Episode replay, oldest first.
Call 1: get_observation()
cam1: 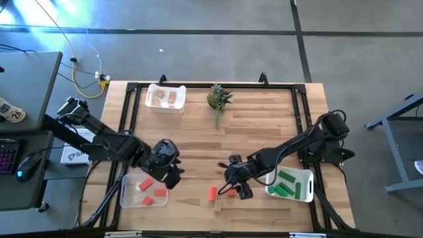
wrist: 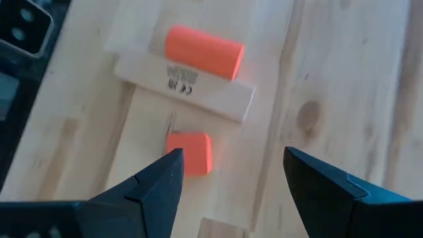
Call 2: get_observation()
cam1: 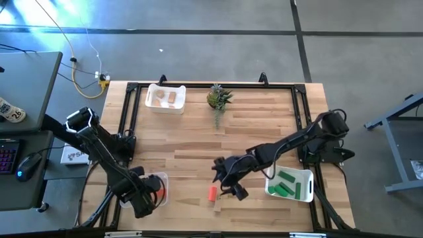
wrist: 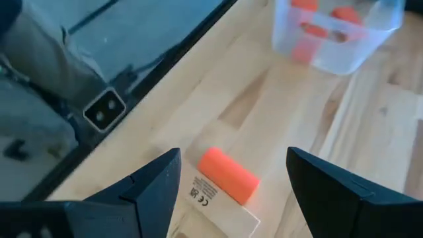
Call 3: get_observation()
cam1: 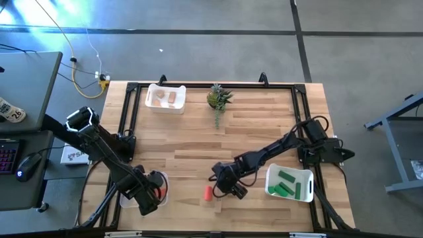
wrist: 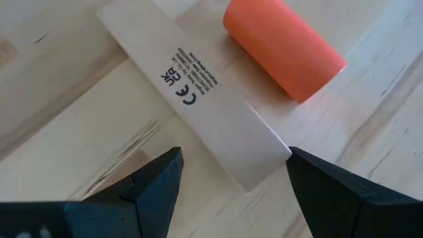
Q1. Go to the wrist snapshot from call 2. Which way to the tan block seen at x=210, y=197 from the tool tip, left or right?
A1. left

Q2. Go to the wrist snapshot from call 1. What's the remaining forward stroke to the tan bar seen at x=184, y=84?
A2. 8.7 cm

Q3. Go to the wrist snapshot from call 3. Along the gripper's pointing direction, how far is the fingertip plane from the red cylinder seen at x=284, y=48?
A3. 0.6 cm

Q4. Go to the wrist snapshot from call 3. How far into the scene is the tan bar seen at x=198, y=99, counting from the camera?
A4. 10.5 cm

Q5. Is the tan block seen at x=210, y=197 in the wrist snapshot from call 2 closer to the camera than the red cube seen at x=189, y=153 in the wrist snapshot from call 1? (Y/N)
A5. N

